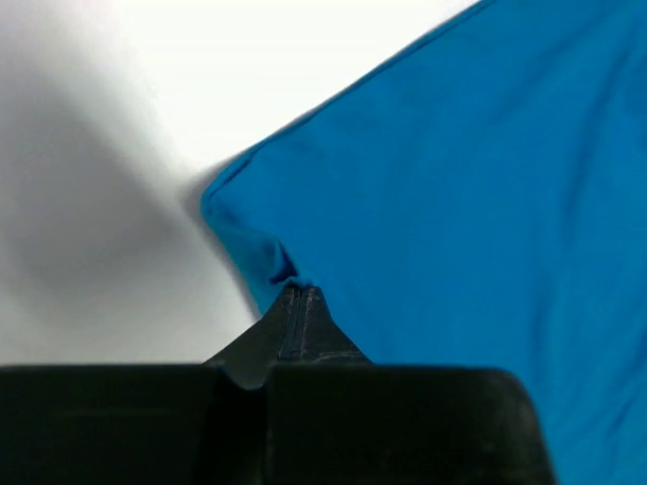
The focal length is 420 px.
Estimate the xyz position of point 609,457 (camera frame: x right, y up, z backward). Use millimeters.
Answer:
(292, -220, -422)

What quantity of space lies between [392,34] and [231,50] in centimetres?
7.8

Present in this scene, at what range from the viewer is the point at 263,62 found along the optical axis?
0.605 feet

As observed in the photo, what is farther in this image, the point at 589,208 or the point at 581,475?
the point at 581,475

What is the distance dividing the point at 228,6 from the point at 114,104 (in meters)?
0.062

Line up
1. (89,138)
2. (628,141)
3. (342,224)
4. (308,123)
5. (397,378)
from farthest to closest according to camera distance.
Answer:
1. (628,141)
2. (342,224)
3. (308,123)
4. (89,138)
5. (397,378)

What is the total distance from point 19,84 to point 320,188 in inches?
5.25

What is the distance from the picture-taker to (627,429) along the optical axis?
413 mm

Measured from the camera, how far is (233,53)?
0.179 m

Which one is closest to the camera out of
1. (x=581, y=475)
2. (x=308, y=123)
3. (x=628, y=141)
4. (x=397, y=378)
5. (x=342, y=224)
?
(x=397, y=378)

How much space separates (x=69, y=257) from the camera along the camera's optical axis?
18.6 centimetres

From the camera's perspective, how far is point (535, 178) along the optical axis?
0.853ft

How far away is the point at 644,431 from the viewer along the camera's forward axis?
0.421m

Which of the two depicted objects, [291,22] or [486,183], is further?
[486,183]

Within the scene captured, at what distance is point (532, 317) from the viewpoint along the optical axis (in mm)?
306

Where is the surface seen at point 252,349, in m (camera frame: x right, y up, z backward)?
(-0.015, -0.023, -0.087)

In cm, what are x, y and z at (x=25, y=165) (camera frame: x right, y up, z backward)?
(-12.2, 3.2, -16.8)

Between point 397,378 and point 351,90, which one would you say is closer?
point 397,378

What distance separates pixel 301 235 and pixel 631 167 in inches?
9.34

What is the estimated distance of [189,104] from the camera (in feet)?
0.592

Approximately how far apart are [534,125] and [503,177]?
0.112 feet

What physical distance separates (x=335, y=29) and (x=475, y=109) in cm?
9.0

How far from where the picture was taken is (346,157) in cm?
21.4
